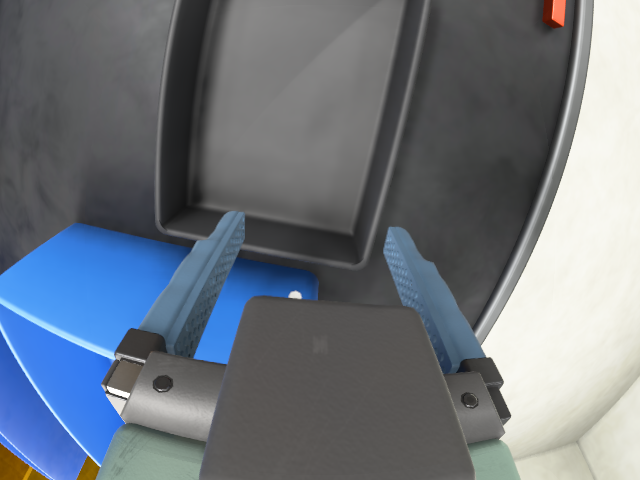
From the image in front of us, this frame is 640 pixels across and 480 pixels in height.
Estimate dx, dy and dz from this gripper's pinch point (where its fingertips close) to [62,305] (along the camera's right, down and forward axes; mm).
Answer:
(-203, 57, 4)

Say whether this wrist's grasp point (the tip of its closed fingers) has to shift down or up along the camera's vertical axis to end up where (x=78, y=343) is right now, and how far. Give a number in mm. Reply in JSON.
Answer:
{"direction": "down", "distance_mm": 78}

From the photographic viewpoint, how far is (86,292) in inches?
7.67

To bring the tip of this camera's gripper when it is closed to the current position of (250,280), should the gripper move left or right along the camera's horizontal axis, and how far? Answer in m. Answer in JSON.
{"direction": "left", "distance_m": 0.061}

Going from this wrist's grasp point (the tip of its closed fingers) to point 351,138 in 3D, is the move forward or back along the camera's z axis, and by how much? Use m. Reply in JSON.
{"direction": "forward", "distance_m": 0.076}

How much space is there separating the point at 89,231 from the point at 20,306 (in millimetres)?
140

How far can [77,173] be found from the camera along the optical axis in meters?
0.264

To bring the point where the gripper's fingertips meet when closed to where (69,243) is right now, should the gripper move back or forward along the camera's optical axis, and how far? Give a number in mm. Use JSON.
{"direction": "forward", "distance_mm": 76}

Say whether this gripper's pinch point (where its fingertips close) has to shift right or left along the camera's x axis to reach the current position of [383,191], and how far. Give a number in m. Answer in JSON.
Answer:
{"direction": "right", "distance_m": 0.047}

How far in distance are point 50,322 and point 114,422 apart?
394 mm

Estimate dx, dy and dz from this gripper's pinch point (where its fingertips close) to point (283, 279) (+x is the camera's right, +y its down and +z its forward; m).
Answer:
(-0.032, 0.042, 0.111)

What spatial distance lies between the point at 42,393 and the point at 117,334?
23.4cm

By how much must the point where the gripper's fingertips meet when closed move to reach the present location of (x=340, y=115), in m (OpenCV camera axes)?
(0.019, -0.100, 0.067)

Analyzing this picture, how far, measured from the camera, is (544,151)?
24.2 cm

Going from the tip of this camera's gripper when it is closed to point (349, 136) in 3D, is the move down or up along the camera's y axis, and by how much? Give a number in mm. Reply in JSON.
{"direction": "up", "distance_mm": 84}

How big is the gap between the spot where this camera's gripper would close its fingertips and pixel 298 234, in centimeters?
9.6

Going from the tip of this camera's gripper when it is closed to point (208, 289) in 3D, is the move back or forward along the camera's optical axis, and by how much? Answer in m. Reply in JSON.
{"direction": "back", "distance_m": 0.064}

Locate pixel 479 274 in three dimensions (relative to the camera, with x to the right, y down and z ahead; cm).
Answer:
(18.1, 3.9, 30.6)

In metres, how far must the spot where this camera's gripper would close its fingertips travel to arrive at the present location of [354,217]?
0.113

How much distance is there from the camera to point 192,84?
217 mm
